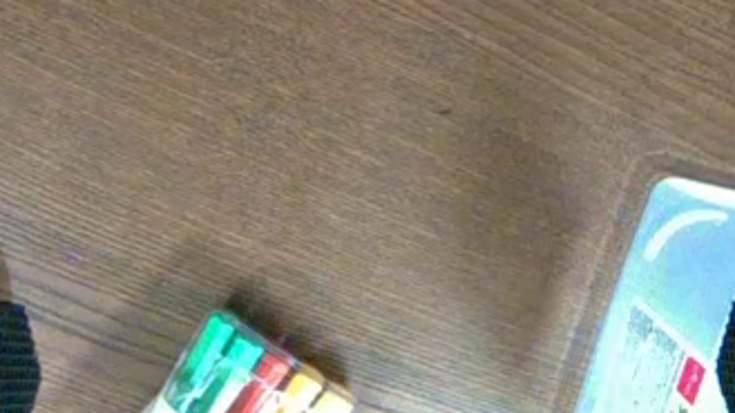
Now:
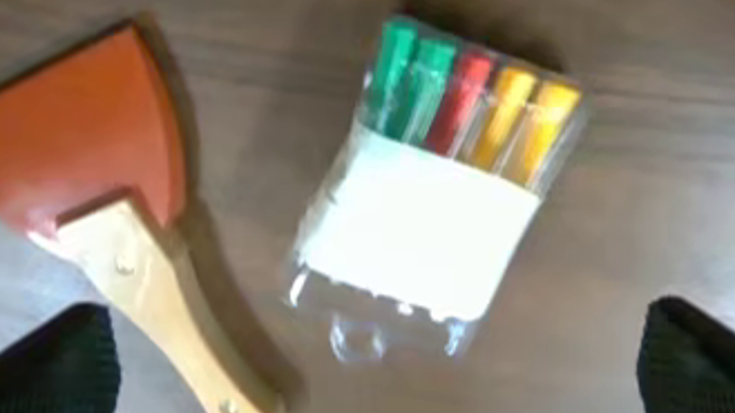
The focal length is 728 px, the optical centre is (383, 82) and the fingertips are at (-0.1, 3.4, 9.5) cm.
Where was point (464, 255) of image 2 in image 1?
out of view
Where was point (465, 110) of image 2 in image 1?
[257, 406]
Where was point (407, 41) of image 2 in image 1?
[225, 335]
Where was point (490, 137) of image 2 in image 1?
out of view
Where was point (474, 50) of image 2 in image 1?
[277, 353]
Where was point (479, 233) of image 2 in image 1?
out of view
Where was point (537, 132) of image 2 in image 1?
out of view
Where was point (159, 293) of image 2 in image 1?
out of view
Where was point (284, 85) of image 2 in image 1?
[106, 343]
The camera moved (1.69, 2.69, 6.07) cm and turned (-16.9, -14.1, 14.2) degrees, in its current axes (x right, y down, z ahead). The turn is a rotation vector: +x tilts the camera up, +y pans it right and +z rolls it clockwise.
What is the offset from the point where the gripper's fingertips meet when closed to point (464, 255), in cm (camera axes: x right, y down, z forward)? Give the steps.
Match in image 1: out of view, so can't triangulate
Depth by eye ≈ 23.5 cm
Right of the camera = (x - centre x) * depth / focal length = (464 - 383) * 23.5 / 728 = 2.6 cm
Down from the camera = (y - centre y) * depth / focal length = (255 - 82) * 23.5 / 728 = 5.6 cm
Offset = (right, down, depth) - fingertips = (2.6, 5.6, 23.5) - (-0.1, 3.4, 9.5) = (2.7, 2.2, 14.0) cm
Between the fingers? no
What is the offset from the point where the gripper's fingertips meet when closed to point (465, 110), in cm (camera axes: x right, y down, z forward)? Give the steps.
Match in image 1: (257, 406)
Lens distortion: small
Corrected for the turn = (257, 406) rotated by (16.9, 14.1, -14.2) degrees = (491, 171)
Shift in y = 171 - 110 = 61 px
Pixels from centre = 171 - 82 = 89 px
Depth = (focal length * move down - pixels from centre * move ahead) / shift = (728 * 2.69 - 89 * 6.07) / 61 = (1958.32 - 540.23) / 61 = 1418.09 / 61 = 23.2 cm
Right of the camera = (x - centre x) * depth / focal length = (465 - 383) * 23.2 / 728 = 2.6 cm
Down from the camera = (y - centre y) * depth / focal length = (110 - 82) * 23.2 / 728 = 0.9 cm
Offset = (right, down, depth) - fingertips = (2.6, 0.9, 23.2) - (-0.1, 3.4, 9.5) = (2.7, -2.5, 13.7) cm
Between the fingers? no
